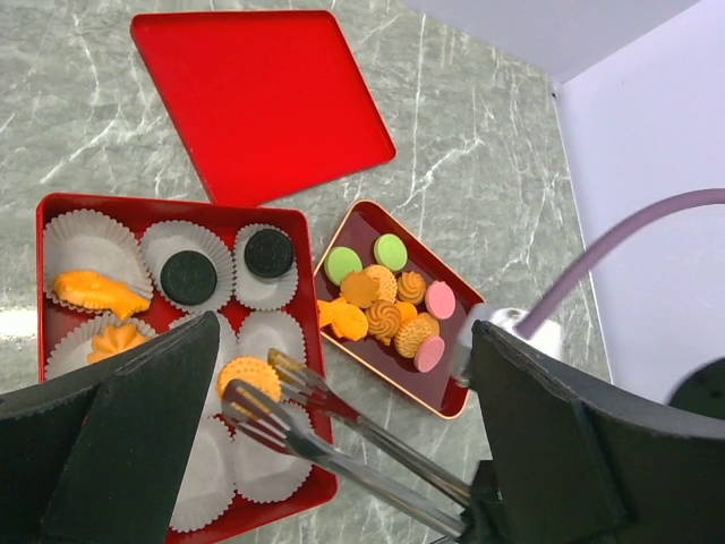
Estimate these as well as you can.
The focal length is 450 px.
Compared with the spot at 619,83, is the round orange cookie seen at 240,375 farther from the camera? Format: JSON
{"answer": false}
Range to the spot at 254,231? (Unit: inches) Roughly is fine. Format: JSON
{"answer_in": 16}
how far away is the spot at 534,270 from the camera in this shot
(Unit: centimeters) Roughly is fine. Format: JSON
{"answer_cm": 69}
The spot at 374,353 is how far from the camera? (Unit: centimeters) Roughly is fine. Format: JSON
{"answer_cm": 48}
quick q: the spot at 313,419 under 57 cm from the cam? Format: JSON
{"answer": true}
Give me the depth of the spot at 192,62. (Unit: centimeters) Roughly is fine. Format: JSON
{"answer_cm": 43}
